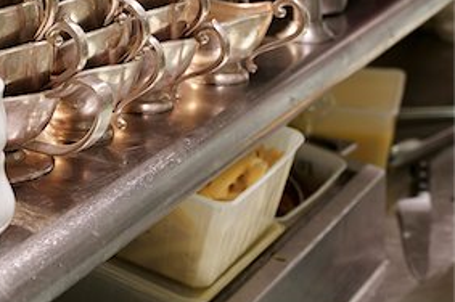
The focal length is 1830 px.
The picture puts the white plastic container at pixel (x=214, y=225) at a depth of one hundred ninety-four centimetres.
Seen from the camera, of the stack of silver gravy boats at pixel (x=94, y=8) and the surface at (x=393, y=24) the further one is the surface at (x=393, y=24).
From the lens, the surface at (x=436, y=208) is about two hundred sixty-four centimetres away.
